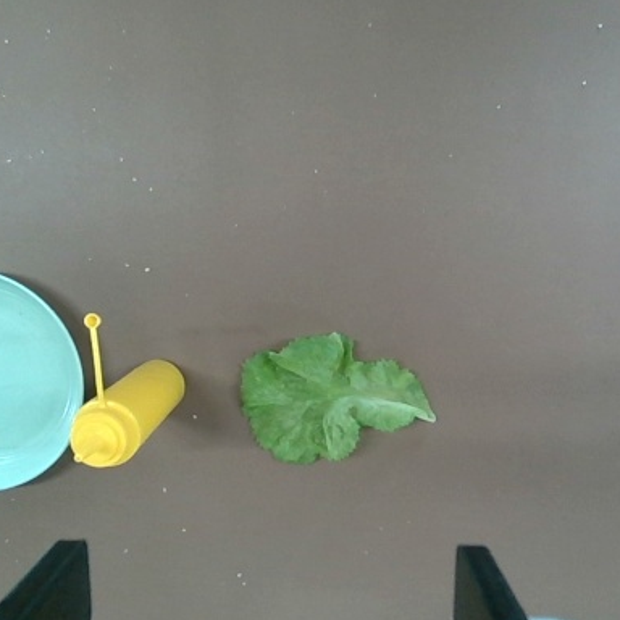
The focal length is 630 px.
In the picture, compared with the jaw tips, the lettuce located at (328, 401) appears higher.
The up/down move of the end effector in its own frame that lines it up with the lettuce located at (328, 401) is 1.8in down.
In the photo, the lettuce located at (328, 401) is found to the right of the gripper.
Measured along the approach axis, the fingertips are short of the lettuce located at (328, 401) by 15.0in.
